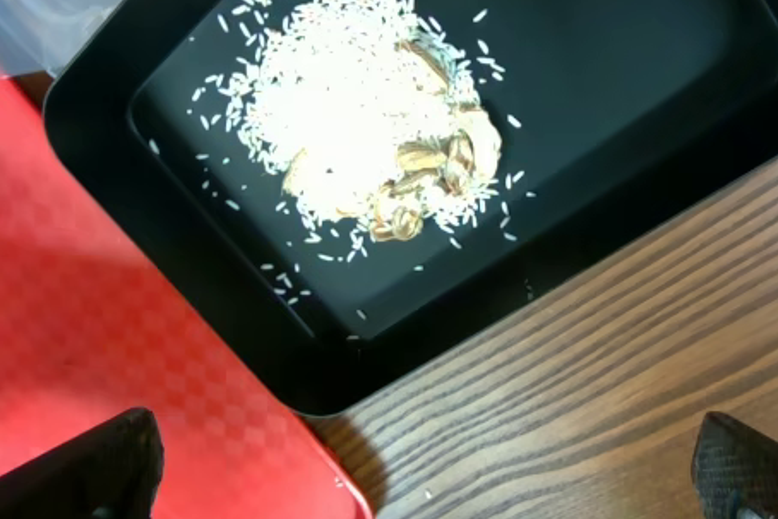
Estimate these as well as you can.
Measured from the camera, is the black tray seen at (684,38) farther or closer than the red tray seen at (45,336)?
A) farther
B) closer
B
In image coordinates, is the red tray seen at (45,336) located right or left of the black tray seen at (684,38)?
A) left
B) right
A
Based on this camera view, which vertical direction (up or down) moves the gripper toward the black tray seen at (684,38)?
A) down
B) up
B
Using the red tray seen at (45,336) as the anchor, which vertical direction in the image is the black tray seen at (684,38)? Select up or down.
A) up
B) down
A
